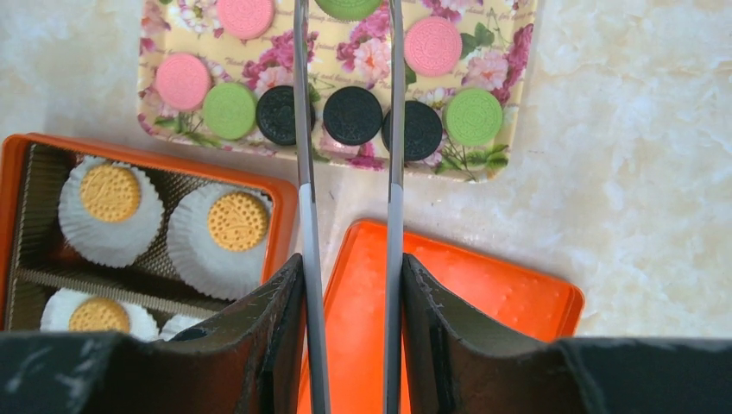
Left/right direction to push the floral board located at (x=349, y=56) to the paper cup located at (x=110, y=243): left.
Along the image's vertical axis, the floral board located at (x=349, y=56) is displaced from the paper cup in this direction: up.
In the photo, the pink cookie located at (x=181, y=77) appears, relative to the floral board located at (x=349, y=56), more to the left.
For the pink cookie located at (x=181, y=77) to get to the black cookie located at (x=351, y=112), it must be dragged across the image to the right.
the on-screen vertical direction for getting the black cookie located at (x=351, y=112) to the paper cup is down
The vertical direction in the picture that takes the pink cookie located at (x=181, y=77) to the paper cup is down.
